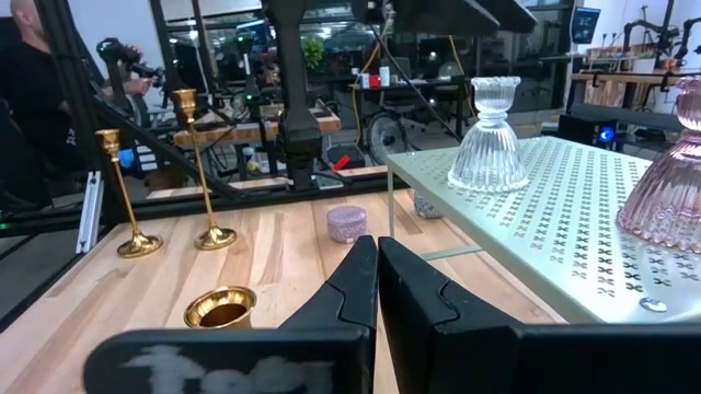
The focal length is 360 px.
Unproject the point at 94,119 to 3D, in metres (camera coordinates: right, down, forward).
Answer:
(-0.438, -0.129, 0.608)

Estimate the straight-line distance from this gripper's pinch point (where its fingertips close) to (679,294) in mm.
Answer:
150

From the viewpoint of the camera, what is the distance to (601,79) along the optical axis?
124.19 inches

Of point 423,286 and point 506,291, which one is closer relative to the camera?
point 423,286

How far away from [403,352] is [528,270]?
0.456 feet

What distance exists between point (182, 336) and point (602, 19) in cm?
469.5

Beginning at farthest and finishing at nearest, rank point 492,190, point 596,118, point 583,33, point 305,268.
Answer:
1. point 583,33
2. point 596,118
3. point 305,268
4. point 492,190

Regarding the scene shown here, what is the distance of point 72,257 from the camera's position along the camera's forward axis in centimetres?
55.4

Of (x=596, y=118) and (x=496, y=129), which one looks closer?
(x=496, y=129)

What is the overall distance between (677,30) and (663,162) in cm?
384.3

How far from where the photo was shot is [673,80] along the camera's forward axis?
98.83 inches

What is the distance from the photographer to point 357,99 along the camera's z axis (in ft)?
13.162

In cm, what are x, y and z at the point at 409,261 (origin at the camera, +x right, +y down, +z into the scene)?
(1.5, 1.6, 8.7)

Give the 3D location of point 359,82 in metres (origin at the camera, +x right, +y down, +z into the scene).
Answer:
(0.123, -1.226, 3.903)

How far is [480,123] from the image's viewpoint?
310 mm

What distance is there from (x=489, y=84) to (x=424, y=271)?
0.256 m

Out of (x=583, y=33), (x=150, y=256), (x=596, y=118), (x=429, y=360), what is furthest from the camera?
(x=583, y=33)

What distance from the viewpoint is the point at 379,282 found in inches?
3.71

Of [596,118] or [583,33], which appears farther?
[583,33]

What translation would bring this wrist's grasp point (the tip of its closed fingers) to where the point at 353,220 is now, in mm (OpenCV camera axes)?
(-4, 20, 420)

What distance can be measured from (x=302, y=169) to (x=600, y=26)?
13.779ft

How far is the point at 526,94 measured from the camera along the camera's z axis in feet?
15.728

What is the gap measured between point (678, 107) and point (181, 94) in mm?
518

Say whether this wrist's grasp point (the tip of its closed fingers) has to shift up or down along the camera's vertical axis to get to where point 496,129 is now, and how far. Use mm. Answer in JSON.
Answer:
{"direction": "up", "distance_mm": 74}

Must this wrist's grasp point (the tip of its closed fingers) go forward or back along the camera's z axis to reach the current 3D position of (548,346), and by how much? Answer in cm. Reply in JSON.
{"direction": "back", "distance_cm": 7.4}

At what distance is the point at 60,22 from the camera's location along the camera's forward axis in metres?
0.550

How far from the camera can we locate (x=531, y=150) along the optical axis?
40.8cm
